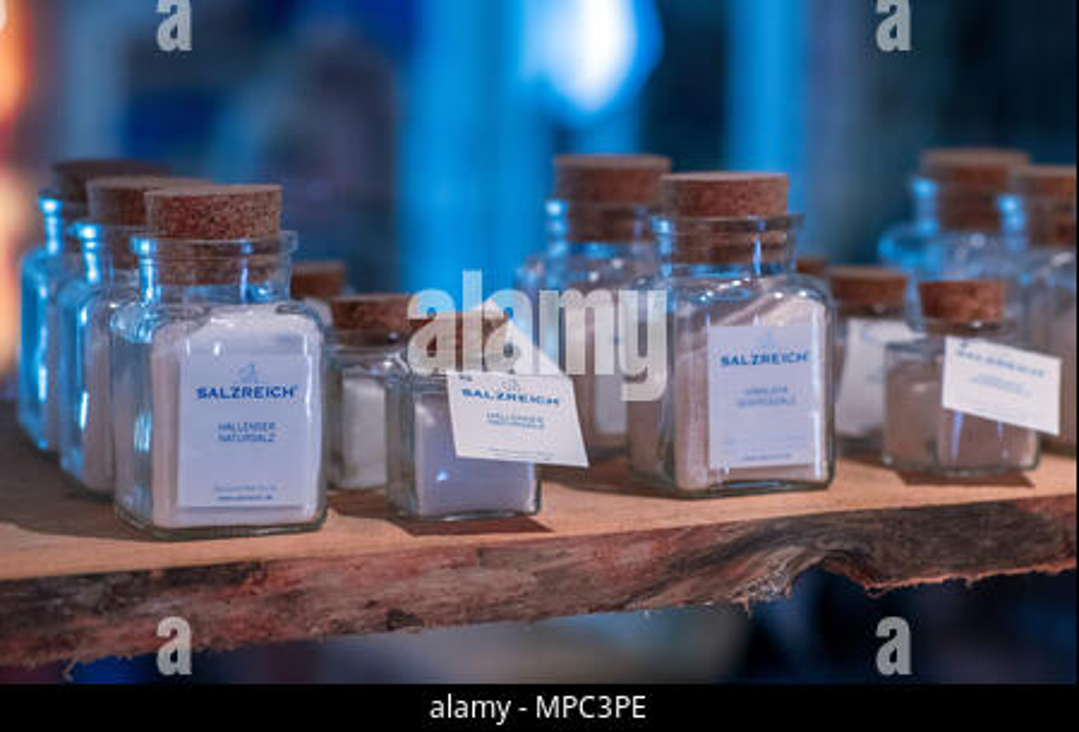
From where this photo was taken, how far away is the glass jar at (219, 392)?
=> Approximately 0.780 m.
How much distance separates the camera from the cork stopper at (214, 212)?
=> Approximately 0.790 m.
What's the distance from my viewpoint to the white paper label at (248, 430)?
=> Approximately 0.787 m.
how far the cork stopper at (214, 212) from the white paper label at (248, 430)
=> Approximately 0.073 m.
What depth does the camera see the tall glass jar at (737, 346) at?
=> Approximately 0.844 m.
